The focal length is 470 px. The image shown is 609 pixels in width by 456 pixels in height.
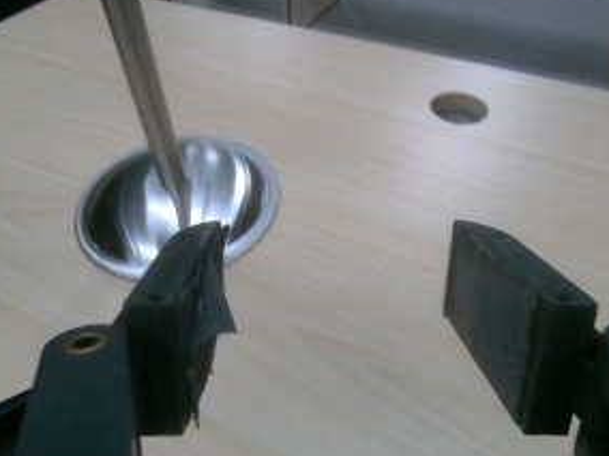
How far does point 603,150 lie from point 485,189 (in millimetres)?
116

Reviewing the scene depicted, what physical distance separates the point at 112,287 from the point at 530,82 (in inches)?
16.23

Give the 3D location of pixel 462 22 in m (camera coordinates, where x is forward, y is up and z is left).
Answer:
(2.267, 1.001, -0.765)

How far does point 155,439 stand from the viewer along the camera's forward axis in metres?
0.23

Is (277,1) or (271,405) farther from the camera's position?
(277,1)

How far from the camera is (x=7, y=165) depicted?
1.234 feet

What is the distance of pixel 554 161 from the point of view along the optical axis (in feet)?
1.22

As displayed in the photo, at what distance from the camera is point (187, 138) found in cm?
38.1

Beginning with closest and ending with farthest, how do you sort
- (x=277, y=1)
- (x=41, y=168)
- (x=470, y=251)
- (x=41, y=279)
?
(x=470, y=251), (x=41, y=279), (x=41, y=168), (x=277, y=1)

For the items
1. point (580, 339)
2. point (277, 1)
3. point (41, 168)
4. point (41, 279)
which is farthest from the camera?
point (277, 1)

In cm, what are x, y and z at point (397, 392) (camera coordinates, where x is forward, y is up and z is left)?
(24.6, -8.6, -4.9)

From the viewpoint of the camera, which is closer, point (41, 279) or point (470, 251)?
point (470, 251)

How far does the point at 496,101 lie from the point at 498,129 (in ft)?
0.14

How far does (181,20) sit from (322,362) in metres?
0.46

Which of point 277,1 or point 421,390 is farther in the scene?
point 277,1

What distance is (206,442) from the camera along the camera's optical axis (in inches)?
9.04

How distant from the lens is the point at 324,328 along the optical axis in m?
0.27

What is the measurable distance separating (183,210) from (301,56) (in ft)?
0.79

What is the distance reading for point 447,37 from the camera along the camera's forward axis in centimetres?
217.0

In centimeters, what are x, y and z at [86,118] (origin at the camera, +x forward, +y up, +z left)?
(41.5, 9.9, 19.7)

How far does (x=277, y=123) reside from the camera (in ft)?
1.33

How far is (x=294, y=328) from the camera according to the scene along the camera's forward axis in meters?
0.27

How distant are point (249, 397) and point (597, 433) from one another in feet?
0.66
